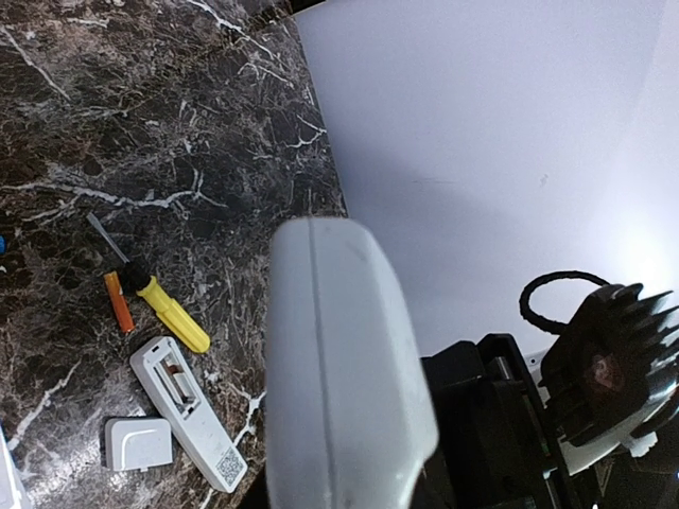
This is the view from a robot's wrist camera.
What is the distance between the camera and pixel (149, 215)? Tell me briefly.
11 inches.
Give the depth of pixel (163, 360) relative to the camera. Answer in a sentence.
I'd say 10 inches.
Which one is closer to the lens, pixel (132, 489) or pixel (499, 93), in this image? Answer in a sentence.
The closer one is pixel (132, 489).
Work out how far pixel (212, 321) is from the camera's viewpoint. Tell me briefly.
About 13 inches from the camera.
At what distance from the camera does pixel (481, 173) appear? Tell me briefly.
Roughly 26 inches.
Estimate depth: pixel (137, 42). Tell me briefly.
About 10 inches.
